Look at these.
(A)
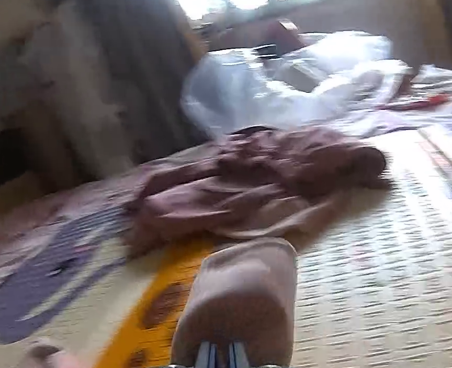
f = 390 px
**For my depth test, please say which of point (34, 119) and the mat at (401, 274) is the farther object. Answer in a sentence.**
Ranking point (34, 119) and the mat at (401, 274) by depth, the farther comes out as point (34, 119).

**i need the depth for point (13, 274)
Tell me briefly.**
Point (13, 274) has a depth from the camera of 68.2 centimetres.

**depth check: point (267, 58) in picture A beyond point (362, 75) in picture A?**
Yep.

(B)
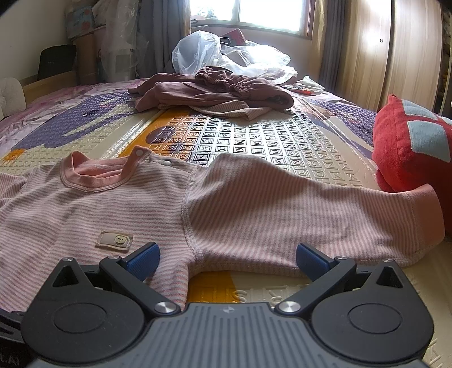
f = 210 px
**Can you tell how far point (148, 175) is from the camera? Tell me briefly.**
The z-distance from the camera to point (148, 175) is 21.4 centimetres.

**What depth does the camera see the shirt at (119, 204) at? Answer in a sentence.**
Seen from the camera, the shirt at (119, 204) lies at a depth of 18.8 centimetres.

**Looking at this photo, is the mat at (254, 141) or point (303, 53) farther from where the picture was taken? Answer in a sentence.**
As for the mat at (254, 141) and point (303, 53), the farther away is point (303, 53).

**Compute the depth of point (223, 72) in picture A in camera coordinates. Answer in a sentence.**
Point (223, 72) in picture A lies at roughly 119.0 centimetres from the camera.

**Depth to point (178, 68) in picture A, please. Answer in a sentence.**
As far as I can tell, point (178, 68) in picture A is 171.0 centimetres from the camera.

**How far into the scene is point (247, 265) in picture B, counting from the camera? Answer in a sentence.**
Looking through the camera, point (247, 265) in picture B is about 14.2 centimetres away.

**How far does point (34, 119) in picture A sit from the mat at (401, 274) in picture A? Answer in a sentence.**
Going straight from the mat at (401, 274) in picture A to point (34, 119) in picture A covers 186.6 centimetres.

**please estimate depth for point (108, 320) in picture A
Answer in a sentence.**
From the lens, point (108, 320) in picture A is about 38.9 centimetres away.

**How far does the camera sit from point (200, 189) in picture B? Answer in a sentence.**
Point (200, 189) in picture B lies at roughly 20.6 centimetres from the camera.

